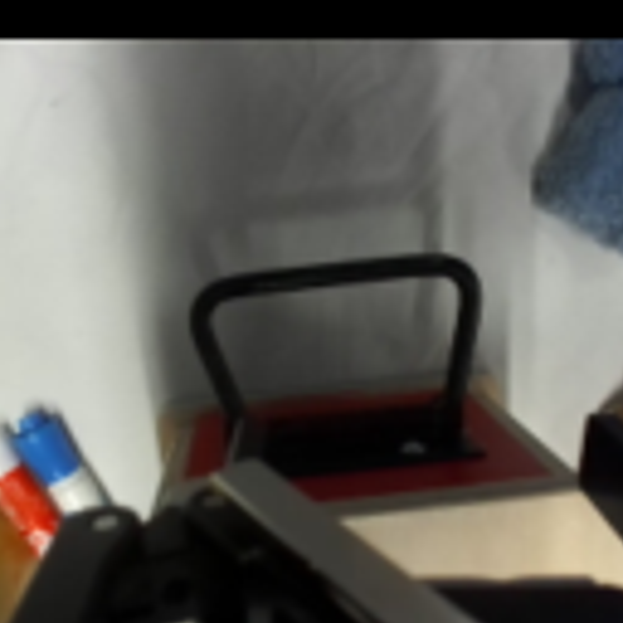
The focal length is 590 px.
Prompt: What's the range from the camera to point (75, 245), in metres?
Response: That's 0.244 m.

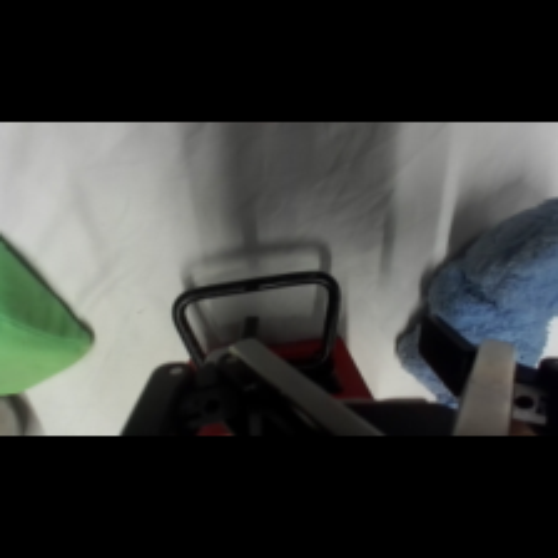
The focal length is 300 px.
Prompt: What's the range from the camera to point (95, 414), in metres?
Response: That's 0.251 m.

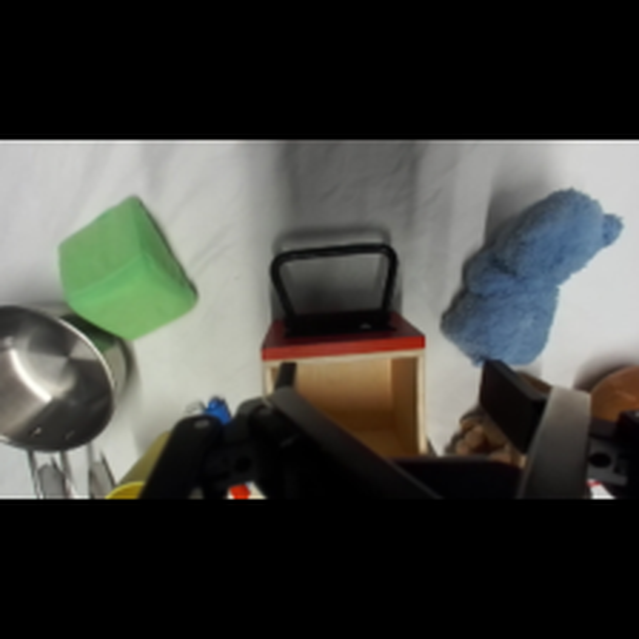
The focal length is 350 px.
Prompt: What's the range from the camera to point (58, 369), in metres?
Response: That's 0.335 m.

